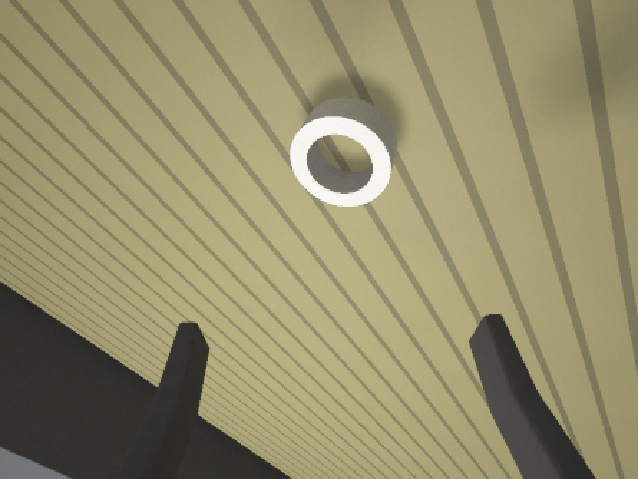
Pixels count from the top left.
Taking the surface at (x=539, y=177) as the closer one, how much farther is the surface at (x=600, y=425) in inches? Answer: 5 inches.
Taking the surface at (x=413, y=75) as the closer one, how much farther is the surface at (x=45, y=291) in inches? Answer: 11 inches.
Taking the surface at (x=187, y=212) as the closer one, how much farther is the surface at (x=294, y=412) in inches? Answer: 9 inches.
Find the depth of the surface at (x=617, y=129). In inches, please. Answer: 6 inches.
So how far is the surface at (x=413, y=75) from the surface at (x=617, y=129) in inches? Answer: 3 inches.
